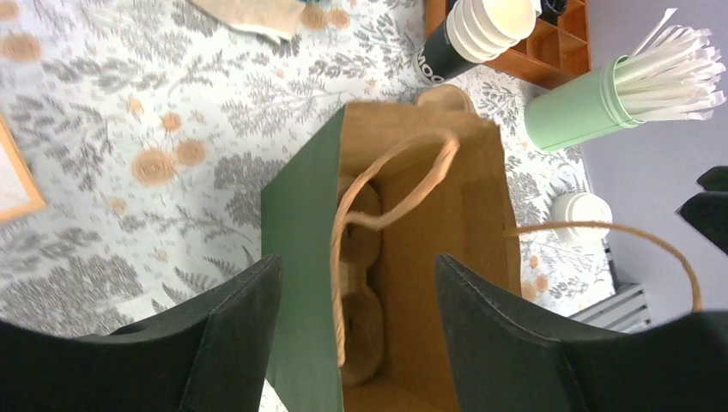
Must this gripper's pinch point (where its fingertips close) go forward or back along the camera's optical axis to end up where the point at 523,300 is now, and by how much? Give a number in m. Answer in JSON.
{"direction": "back", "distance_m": 0.057}

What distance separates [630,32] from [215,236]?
79.4 centimetres

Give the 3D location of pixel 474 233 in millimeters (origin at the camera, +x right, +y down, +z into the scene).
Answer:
(79, 17, 268)

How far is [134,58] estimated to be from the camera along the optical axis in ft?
1.306

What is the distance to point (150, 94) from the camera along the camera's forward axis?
400 millimetres

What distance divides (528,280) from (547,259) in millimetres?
61

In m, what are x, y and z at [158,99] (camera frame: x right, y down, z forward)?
(-0.228, -0.121, 0.403)

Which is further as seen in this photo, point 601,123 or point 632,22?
point 632,22

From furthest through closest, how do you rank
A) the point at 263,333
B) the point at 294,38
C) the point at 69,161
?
the point at 294,38 > the point at 69,161 > the point at 263,333

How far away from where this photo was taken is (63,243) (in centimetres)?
34.9

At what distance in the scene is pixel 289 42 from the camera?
0.482 metres

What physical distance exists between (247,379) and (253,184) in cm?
35.4

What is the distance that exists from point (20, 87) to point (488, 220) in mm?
446

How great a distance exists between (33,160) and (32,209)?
1.87 inches

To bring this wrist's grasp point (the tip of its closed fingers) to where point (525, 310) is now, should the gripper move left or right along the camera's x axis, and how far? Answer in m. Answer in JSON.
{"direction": "right", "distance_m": 0.040}

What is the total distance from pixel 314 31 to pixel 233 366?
0.497 m

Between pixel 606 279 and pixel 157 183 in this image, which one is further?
pixel 606 279

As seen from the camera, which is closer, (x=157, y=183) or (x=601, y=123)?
(x=157, y=183)

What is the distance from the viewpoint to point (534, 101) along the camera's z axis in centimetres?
65.6

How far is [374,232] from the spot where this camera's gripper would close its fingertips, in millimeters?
249

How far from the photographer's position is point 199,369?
74 mm

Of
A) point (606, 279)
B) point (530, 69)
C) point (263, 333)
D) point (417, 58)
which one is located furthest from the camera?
point (606, 279)

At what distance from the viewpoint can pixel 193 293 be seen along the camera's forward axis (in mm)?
391

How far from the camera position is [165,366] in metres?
0.061

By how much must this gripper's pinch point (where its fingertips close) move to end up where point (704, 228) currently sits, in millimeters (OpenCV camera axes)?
(148, -11, 7)

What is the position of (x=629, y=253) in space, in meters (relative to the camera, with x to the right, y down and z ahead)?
(0.542, 0.090, 0.750)

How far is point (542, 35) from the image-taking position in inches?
26.29
